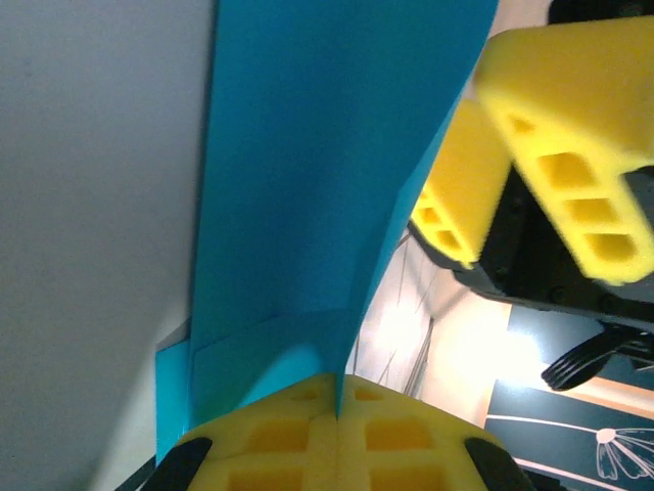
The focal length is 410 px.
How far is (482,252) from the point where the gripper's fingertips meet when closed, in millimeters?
79

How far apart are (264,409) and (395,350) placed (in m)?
0.272

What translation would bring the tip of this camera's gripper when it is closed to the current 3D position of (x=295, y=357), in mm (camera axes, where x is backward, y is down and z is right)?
(-8, -7, -9)

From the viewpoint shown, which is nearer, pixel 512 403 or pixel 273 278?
pixel 273 278

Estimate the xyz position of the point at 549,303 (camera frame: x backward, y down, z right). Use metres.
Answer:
(-0.135, 0.019, 0.075)

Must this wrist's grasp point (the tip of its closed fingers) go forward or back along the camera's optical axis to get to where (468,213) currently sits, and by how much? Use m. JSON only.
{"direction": "forward", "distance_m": 0.042}

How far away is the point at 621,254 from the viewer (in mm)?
92

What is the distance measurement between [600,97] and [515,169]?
70mm

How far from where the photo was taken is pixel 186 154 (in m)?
0.068

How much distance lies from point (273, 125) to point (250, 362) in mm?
54

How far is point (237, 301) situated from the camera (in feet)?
0.279

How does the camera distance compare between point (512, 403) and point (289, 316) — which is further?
point (512, 403)

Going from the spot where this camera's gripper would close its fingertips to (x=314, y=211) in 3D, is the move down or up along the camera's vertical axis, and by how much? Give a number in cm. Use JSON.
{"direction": "up", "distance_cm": 4.2}

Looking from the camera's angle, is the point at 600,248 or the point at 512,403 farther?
the point at 512,403

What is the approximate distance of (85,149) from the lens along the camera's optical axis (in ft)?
0.170

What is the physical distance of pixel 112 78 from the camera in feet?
0.175

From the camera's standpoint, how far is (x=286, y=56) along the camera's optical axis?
0.074 meters

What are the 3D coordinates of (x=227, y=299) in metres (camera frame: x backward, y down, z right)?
(-0.082, 0.010, -0.020)

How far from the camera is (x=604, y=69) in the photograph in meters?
0.077

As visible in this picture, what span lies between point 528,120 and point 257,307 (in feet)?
0.228

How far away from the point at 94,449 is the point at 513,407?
710mm

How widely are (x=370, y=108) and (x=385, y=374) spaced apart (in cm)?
26.0

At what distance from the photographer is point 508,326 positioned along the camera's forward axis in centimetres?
62.1

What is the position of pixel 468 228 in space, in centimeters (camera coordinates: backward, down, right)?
(-13.6, -0.7, 4.8)

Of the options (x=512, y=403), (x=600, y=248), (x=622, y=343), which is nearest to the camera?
(x=600, y=248)

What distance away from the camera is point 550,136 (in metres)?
0.081

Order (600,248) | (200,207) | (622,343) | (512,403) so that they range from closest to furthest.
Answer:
(200,207), (600,248), (622,343), (512,403)
